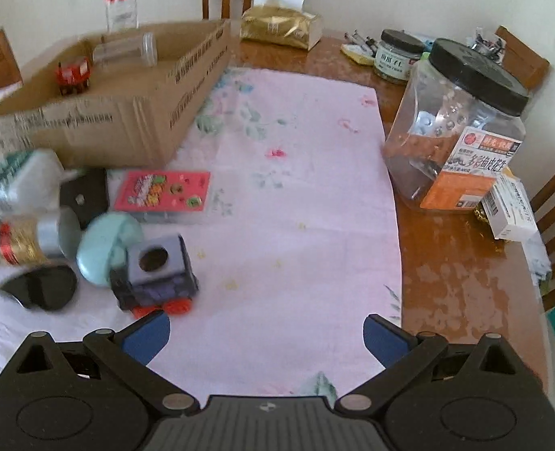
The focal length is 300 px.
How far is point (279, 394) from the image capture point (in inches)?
6.25

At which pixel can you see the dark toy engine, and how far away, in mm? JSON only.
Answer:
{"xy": [156, 278], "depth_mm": 147}

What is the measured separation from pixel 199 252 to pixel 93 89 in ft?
1.035

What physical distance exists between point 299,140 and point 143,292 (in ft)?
0.700

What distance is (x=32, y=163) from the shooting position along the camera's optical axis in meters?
0.202

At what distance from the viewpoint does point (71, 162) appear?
0.245 meters

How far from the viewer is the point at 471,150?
0.191m

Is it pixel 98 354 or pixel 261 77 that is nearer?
pixel 98 354

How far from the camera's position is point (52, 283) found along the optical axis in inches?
6.81

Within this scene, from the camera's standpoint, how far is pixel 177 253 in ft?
0.514

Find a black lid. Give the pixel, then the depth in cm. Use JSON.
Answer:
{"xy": [479, 76], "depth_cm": 15.5}

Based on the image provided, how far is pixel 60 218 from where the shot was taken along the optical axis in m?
0.175

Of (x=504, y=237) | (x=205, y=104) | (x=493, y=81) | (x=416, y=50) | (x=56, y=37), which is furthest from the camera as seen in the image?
(x=56, y=37)

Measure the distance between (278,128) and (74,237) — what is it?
0.728ft

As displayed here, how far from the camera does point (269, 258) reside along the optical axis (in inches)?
8.42

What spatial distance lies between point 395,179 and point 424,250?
77 mm

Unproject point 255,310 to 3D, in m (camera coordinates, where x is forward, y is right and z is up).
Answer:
(0.190, -0.014, -0.055)

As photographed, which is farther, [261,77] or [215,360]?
[261,77]

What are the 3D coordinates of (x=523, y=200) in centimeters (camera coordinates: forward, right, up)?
(23.0, 24.9, 3.0)

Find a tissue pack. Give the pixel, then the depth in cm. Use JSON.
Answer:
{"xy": [282, 28], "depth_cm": 44.0}
